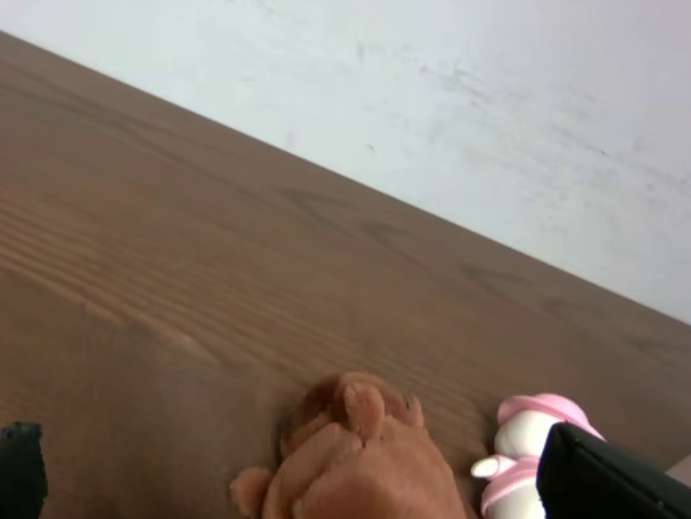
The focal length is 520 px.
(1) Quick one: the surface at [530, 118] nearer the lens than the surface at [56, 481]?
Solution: no
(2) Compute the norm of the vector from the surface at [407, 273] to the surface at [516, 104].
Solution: 0.220 m
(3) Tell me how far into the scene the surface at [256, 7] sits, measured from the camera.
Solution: 0.524 m
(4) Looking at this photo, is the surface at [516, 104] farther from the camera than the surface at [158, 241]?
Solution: yes
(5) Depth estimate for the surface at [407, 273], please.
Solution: 0.491 m
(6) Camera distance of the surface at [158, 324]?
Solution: 0.310 m
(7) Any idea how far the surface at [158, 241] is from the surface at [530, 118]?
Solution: 0.404 m
